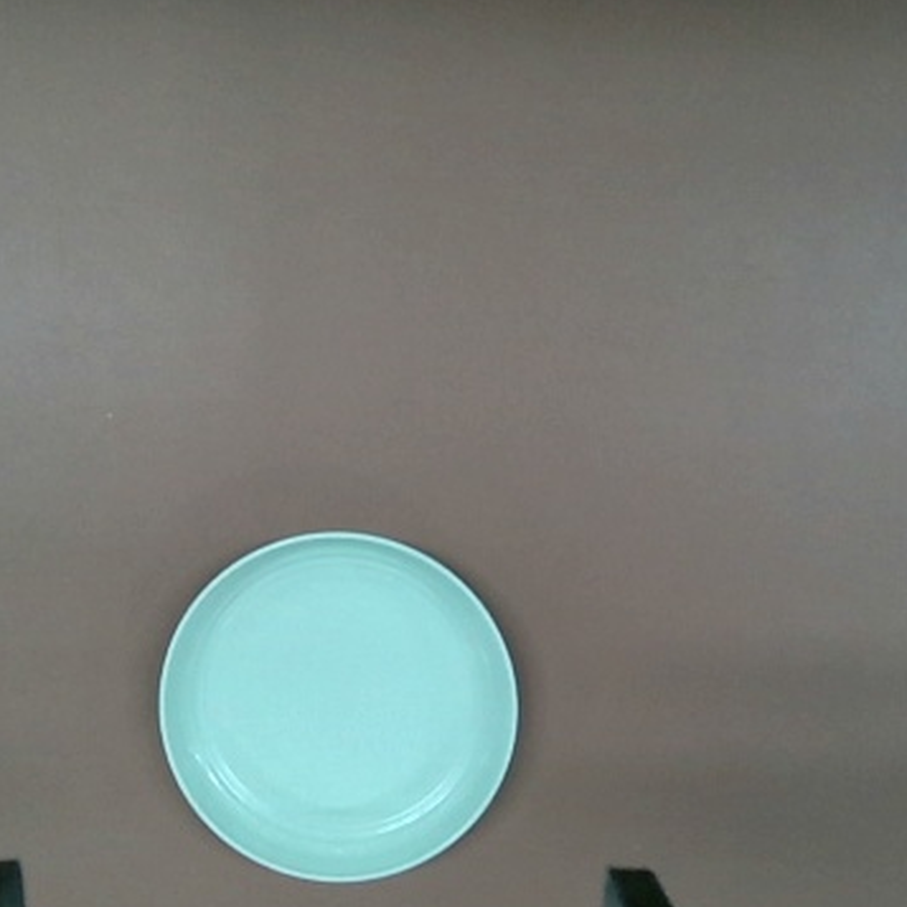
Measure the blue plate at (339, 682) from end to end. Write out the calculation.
Real size ~ 19.7 cm
Edge pixels: (161, 707), (517, 707)
Apparent size = 517 - 161 = 356 px
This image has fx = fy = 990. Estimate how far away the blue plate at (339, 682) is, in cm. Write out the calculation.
Depth = focal length * real size / apparent size = 990 * 19.7 / 356 = 54.8 cm
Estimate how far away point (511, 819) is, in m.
0.568
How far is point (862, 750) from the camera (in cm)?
55.7
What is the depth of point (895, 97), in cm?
52.2
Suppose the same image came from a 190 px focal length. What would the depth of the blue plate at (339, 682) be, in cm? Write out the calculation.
Depth = focal length * real size / apparent size = 190 * 19.7 / 356 = 10.5 cm
